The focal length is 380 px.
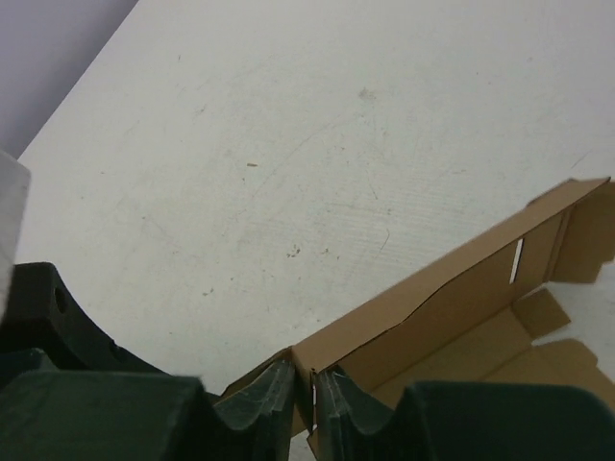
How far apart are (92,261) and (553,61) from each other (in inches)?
17.52

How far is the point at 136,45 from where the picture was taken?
1.835 feet

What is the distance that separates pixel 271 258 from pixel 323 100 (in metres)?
0.171

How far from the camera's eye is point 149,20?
1.923ft

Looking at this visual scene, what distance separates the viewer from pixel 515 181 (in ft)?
0.869

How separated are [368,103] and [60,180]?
374 mm

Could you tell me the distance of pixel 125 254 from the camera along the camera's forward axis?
0.355 meters

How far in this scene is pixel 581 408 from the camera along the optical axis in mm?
34

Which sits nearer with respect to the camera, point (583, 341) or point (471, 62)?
point (583, 341)

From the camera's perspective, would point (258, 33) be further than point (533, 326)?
Yes

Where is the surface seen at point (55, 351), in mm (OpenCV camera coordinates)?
(-66, 32, 99)

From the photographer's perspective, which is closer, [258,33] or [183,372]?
[183,372]

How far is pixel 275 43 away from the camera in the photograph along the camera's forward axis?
17.46 inches

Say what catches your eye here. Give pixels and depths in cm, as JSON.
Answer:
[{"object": "paper box", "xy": [452, 298], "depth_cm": 18.2}]

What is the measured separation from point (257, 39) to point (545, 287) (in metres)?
0.409

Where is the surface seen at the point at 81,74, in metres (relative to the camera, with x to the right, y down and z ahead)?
(-0.376, -0.260, 0.627)

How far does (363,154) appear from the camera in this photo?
321 millimetres

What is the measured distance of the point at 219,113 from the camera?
412mm
